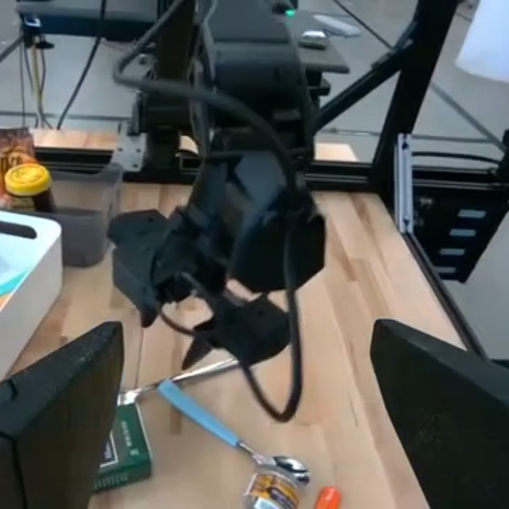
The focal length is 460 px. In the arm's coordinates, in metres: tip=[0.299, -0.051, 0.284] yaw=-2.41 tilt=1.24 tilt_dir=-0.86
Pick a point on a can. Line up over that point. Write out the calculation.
Can: pixel (275, 488)
Going straight down, the gripper lands: below the image
Gap right in the image ≈ 0.056 m
Gap up in the image ≈ 0.083 m
Image right, in the arm's axes = (cos(yaw), sin(yaw)) = (cos(-2.41), sin(-2.41)) = (-0.744, -0.668)
Image up, in the arm's axes = (-sin(yaw), cos(yaw)) = (0.668, -0.744)
Move = gap right × image right + gap up × image up = 0.056 × (-0.744, -0.668) + 0.083 × (0.668, -0.744) = (0.014, -0.099) m
Target = tip + move = (0.299, -0.051) + (0.014, -0.099) = (0.313, -0.150) m
Length of the move = √(0.014² + (-0.099)²) = 0.100 m
Lined up to begin with (within 0.02 m)? 0.100 ≥ 0.02, so no
